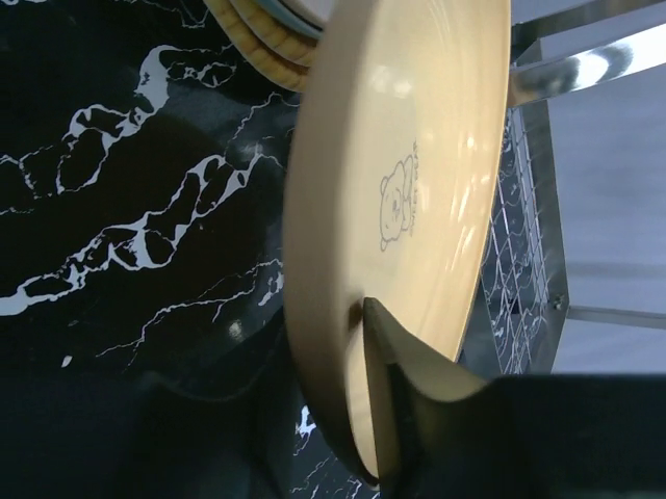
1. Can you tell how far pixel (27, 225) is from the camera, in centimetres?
Its depth is about 15.2 cm.
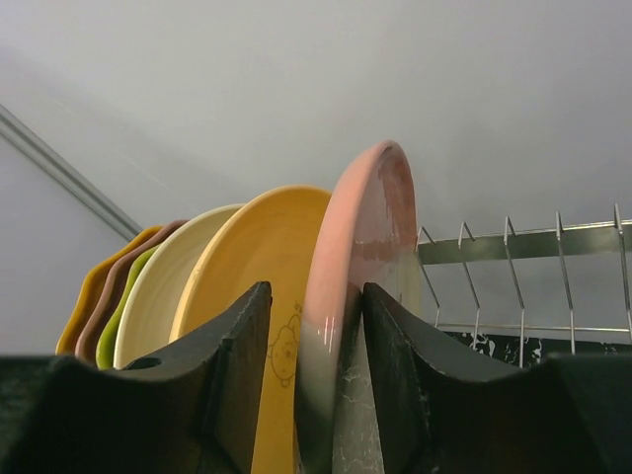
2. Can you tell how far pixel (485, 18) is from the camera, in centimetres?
Its depth is about 27.3 cm.
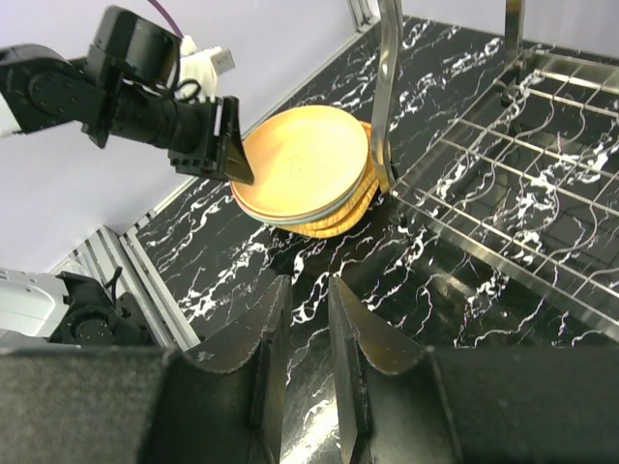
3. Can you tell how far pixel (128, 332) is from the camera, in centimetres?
Its depth is about 9.0 cm.
